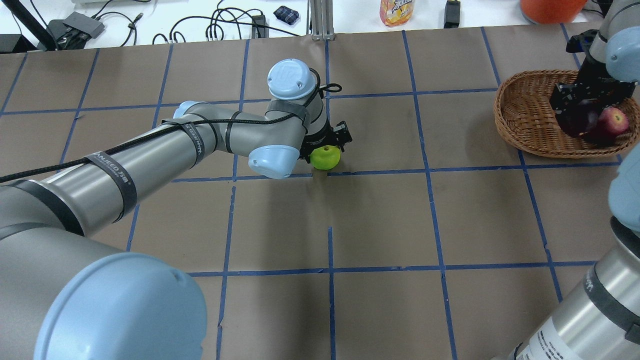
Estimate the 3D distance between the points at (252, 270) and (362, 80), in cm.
59.6
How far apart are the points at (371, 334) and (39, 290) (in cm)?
63.0
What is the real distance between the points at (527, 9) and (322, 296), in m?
1.117
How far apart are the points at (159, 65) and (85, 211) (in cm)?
85.2
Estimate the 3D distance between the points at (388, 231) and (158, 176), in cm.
53.3
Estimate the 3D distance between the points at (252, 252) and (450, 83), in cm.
70.6
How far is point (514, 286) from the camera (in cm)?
75.1
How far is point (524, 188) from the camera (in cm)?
83.8
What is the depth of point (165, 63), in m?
1.071
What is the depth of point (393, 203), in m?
0.841
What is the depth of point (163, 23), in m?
1.245
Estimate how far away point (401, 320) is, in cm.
73.5
